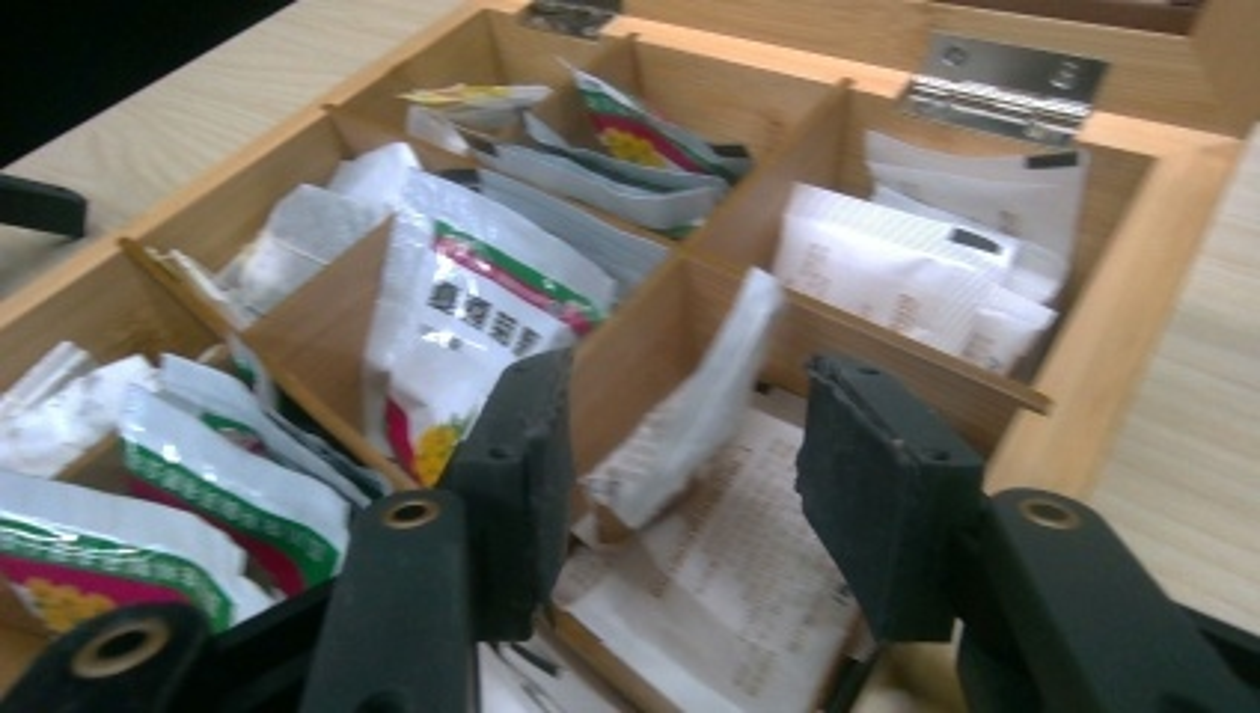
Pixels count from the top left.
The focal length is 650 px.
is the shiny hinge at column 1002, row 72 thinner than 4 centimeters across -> yes
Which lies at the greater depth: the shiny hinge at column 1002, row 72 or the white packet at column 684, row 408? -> the shiny hinge
